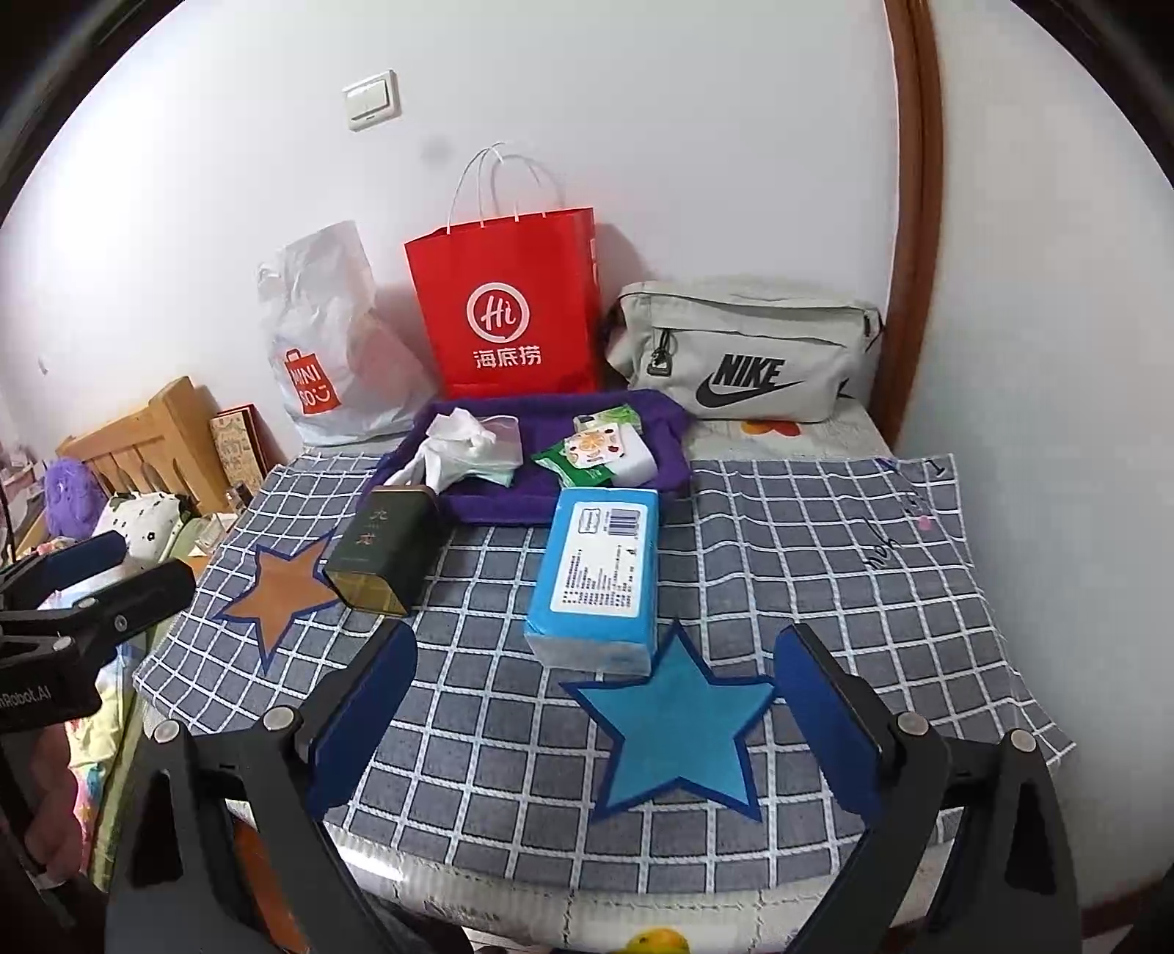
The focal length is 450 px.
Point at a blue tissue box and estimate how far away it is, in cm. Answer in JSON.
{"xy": [593, 607], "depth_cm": 31.4}
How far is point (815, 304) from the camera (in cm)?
48.9
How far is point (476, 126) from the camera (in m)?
0.454
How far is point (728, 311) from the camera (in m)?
0.512
